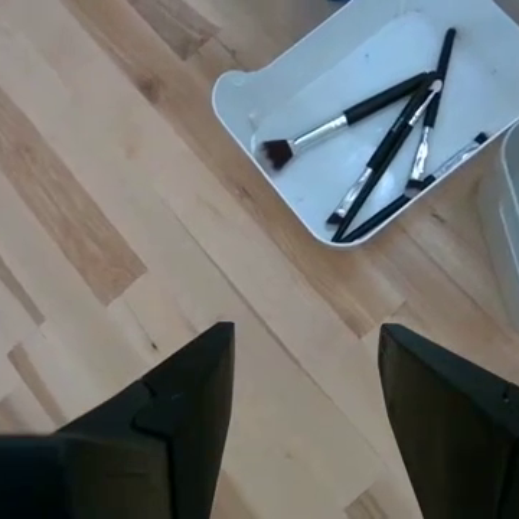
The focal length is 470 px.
Horizontally, the gripper falls on this side of the white tray seen at column 371, row 48 in the photo: left
The vertical direction in the image that takes the gripper toward the white tray seen at column 371, row 48 is up.
